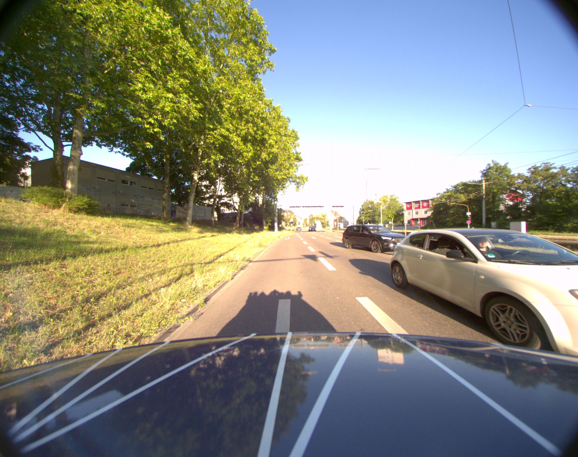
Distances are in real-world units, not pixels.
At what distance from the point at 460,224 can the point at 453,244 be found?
61215 mm

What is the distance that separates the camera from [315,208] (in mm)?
42041

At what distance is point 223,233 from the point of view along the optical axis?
2368 centimetres

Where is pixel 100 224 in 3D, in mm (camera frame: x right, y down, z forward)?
(-10080, -327, 10796)

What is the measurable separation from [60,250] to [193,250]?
524cm

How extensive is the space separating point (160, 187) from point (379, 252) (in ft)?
104

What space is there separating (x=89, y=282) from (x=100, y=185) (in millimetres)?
25763

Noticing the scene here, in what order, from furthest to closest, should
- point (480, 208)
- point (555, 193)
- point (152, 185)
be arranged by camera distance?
point (480, 208), point (555, 193), point (152, 185)

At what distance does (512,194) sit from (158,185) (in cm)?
6272

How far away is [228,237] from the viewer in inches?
791

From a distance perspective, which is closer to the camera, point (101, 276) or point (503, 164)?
point (101, 276)

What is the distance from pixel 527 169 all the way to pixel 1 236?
6033 centimetres

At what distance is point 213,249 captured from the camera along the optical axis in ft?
43.3

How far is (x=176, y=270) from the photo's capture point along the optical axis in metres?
7.30

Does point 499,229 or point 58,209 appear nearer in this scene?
point 58,209

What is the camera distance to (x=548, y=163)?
3422 cm

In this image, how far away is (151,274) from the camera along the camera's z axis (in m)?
6.45

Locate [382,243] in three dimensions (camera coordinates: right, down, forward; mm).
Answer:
(5080, 711, 11107)

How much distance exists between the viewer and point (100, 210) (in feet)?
38.9

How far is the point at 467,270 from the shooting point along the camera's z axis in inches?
118

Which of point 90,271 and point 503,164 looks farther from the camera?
point 503,164

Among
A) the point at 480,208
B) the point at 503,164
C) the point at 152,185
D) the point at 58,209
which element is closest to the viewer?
the point at 58,209

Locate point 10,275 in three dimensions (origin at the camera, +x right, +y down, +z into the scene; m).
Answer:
(-5.98, 0.96, 4.34)
